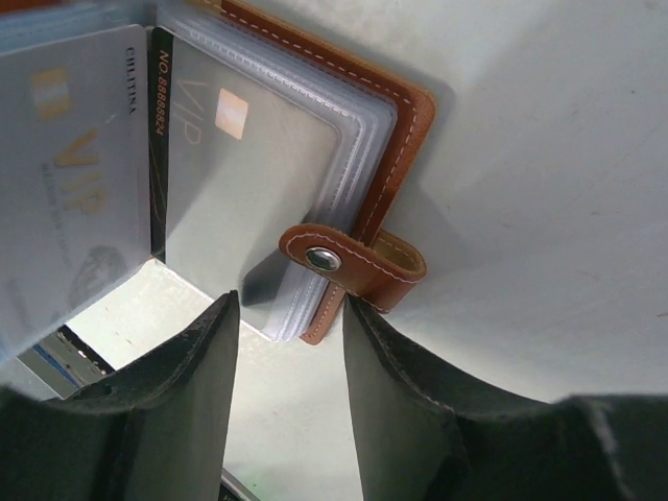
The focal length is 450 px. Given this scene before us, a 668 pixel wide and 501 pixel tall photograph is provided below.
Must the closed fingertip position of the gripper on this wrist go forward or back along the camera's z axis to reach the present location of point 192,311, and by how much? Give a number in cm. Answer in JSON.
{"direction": "forward", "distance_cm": 5.2}

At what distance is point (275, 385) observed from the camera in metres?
0.207

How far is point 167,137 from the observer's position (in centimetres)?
12.3

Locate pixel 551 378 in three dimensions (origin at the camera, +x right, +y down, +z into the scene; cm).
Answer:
(6.2, 3.7, 13.4)

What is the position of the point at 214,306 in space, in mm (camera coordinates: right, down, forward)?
(-34, 16, 126)

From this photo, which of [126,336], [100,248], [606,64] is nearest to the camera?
[606,64]

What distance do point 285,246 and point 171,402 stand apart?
0.058 m

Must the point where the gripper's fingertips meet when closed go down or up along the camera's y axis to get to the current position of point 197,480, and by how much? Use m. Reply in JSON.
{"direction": "down", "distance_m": 0.027}

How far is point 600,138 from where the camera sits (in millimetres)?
92

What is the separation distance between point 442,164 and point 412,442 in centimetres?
6.6

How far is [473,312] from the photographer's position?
0.430 ft

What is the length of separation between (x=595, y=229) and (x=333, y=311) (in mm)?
77

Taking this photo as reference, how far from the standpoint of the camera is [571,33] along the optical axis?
0.084 m

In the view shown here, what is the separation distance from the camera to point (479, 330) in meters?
0.134

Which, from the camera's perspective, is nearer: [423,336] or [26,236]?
[26,236]

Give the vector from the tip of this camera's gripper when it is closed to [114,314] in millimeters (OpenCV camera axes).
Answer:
(-107, 19, 91)

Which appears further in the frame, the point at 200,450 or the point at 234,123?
the point at 234,123

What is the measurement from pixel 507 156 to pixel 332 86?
0.041 m

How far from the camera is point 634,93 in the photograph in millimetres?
86

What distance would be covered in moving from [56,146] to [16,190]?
0.014m

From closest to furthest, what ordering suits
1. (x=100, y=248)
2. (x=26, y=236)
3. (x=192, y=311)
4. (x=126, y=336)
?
(x=26, y=236) → (x=100, y=248) → (x=192, y=311) → (x=126, y=336)

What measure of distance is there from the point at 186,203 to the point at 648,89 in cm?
11.3

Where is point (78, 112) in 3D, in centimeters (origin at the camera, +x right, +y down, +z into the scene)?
(-6.2, -3.3, 10.3)

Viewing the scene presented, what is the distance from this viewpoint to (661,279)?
103 mm

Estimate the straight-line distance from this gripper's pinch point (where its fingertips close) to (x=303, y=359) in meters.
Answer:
0.045

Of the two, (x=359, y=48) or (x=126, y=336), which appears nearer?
(x=359, y=48)

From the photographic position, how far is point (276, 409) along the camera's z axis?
22.0cm
